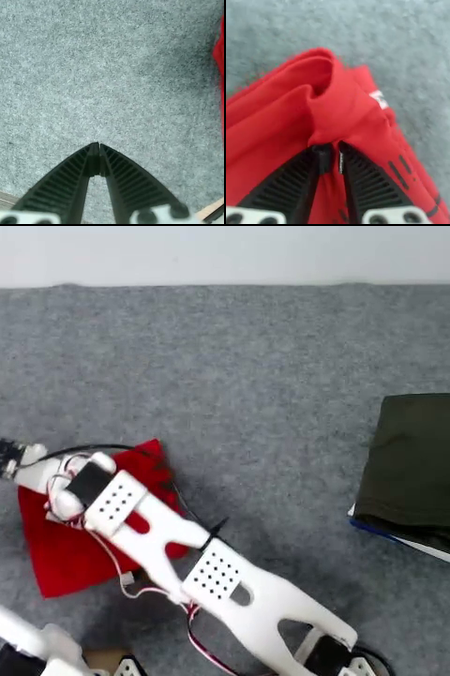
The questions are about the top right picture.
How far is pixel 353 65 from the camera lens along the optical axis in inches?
5.13

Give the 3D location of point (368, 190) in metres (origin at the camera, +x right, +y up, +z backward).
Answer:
(0.013, -0.033, -0.089)

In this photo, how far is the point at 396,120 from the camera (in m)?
0.135

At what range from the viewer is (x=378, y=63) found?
13.3cm

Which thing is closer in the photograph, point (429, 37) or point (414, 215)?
point (414, 215)

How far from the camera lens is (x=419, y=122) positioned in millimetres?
137

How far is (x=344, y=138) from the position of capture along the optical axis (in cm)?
12.0

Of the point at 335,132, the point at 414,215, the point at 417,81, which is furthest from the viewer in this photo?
the point at 417,81

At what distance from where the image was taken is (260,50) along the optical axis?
123 millimetres

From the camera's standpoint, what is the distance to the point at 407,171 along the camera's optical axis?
0.116 metres

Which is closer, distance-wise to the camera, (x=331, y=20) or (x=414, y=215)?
(x=414, y=215)

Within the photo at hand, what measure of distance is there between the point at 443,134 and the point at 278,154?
0.106 metres

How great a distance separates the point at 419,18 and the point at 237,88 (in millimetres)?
121

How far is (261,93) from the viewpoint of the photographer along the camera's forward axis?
0.112m

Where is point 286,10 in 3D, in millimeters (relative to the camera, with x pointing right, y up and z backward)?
(-30, 60, -125)

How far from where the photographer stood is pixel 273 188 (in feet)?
0.292

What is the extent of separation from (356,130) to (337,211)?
50 millimetres

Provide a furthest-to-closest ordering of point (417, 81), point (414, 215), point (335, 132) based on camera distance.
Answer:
point (417, 81)
point (335, 132)
point (414, 215)

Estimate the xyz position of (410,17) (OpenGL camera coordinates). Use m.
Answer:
(0.047, 0.061, -0.135)

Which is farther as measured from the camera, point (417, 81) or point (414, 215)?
point (417, 81)

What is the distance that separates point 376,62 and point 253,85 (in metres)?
0.075

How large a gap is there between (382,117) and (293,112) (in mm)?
49

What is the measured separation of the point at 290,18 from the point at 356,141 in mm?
82
